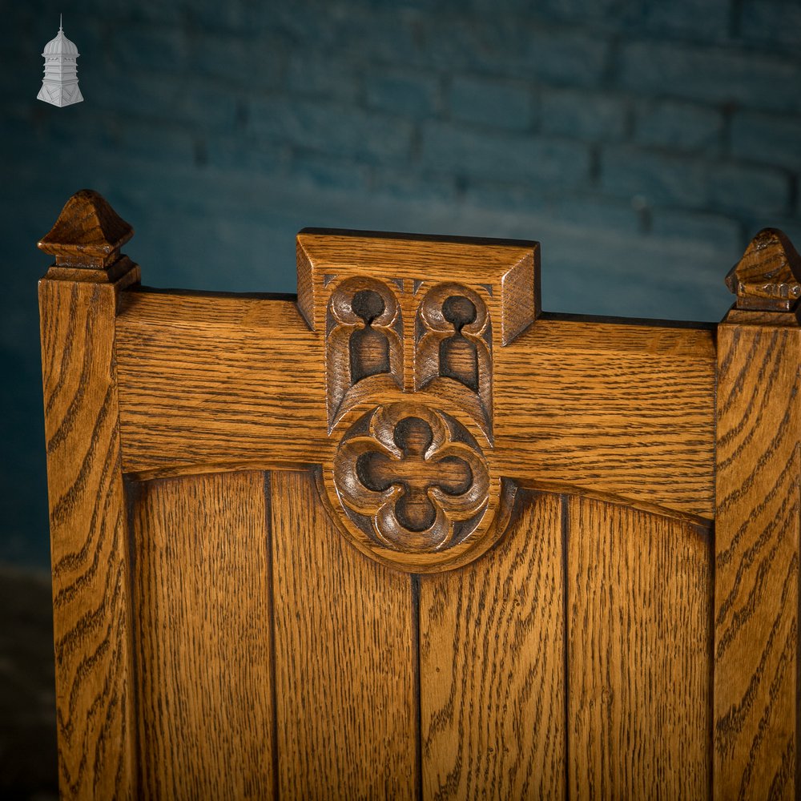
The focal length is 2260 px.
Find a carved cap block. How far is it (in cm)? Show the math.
Pixel: (420, 264)
Endpoints: (297, 259), (537, 281)
Span in the image = √((537 − 297)² + (281 − 259)²) = 241 px
True span ≈ 17.4 cm
Distance = focal length × true span ÷ span in the image = 2260 × 17.4 ÷ 241 = 163.2 cm
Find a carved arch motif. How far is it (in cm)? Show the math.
Pixel: (456, 350)
Endpoints: (442, 284), (490, 438)
Span in the image = √((490 − 442)² + (438 − 284)²) = 161 px
True span ≈ 11.8 cm
Distance = focal length × true span ÷ span in the image = 2260 × 11.8 ÷ 161 = 165.6 cm
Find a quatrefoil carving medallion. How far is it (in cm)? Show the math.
Pixel: (414, 486)
Endpoints: (360, 417), (468, 560)
Span in the image = √((468 − 360)² + (560 − 417)²) = 179 px
True span ≈ 13.5 cm
Distance = focal length × true span ÷ span in the image = 2260 × 13.5 ÷ 179 = 170.4 cm
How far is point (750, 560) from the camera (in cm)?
164.1
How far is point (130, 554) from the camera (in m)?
1.78
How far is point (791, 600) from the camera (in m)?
1.64
